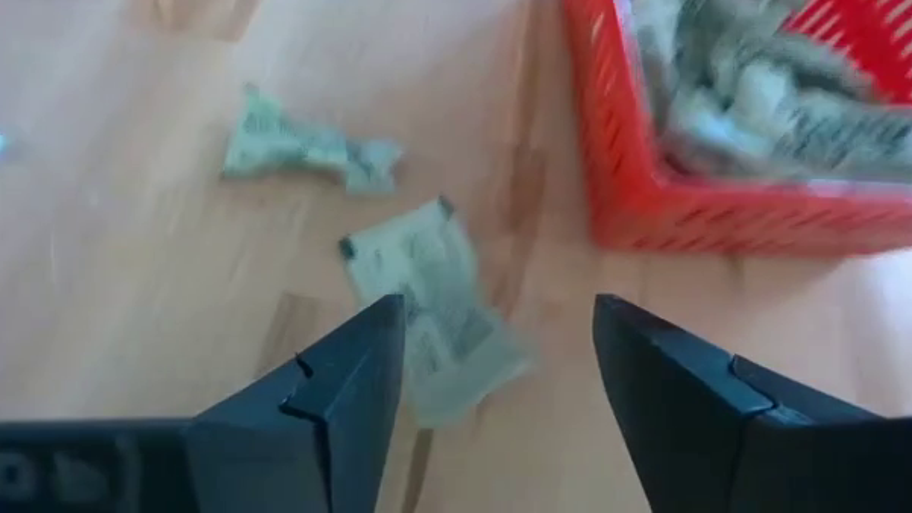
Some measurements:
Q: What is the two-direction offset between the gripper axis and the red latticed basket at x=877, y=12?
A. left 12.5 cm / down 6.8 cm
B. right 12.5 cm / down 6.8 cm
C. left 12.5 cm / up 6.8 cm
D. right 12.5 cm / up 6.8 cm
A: D
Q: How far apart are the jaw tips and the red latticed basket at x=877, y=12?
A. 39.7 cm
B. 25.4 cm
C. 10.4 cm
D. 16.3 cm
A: D
